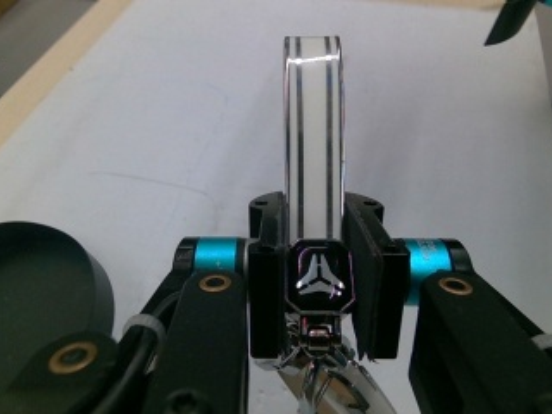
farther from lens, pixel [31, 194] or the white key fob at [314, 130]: pixel [31, 194]
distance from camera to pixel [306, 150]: 87 mm
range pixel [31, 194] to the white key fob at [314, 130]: 326 mm
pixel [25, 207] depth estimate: 318 mm
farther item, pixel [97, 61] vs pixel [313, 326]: pixel [97, 61]
